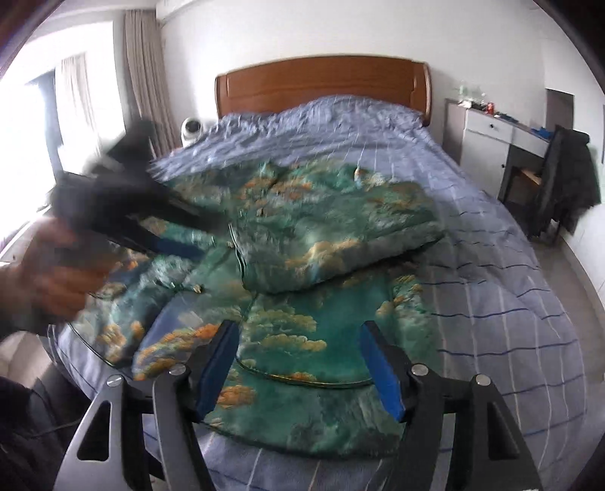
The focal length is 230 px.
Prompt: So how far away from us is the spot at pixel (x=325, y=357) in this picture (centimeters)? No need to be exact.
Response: 18 cm

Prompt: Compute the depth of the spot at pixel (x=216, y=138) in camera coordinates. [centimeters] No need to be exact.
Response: 133 cm

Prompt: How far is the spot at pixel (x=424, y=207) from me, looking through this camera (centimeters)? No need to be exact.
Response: 32 cm

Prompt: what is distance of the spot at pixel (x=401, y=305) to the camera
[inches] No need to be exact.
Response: 8 in

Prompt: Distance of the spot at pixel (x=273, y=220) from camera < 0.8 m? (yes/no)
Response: yes

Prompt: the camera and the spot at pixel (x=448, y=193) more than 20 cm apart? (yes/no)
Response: yes

